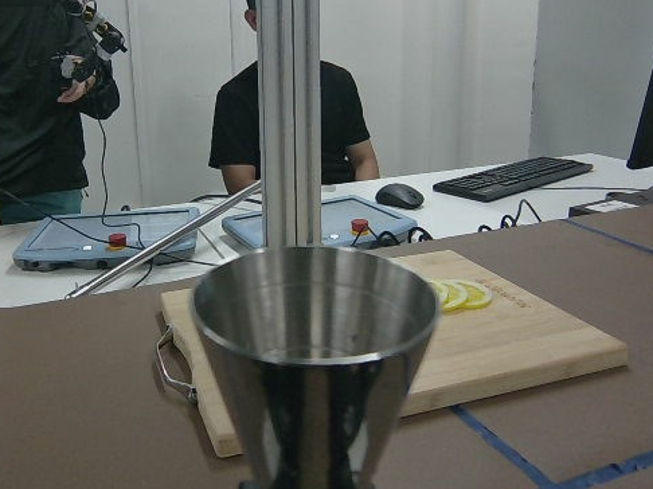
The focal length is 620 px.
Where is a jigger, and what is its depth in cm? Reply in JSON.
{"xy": [316, 333], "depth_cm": 15.3}
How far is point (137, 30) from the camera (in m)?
2.473
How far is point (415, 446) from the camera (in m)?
0.402
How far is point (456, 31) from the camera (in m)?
2.691
